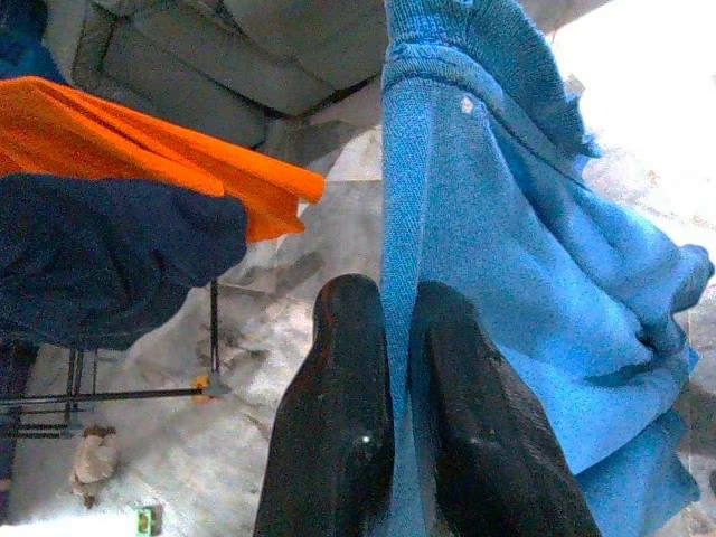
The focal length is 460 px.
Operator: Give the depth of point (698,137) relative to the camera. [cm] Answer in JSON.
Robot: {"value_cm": 69.0}
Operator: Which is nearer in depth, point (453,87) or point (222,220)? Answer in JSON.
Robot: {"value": "point (453,87)"}
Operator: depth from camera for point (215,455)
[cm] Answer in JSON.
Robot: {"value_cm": 108.9}
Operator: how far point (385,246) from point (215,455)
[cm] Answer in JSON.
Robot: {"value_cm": 115.8}
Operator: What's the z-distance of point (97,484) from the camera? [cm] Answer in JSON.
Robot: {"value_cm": 133.8}
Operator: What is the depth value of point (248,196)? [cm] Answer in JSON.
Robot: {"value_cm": 74.0}
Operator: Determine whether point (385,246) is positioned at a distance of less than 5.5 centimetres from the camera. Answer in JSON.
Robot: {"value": false}
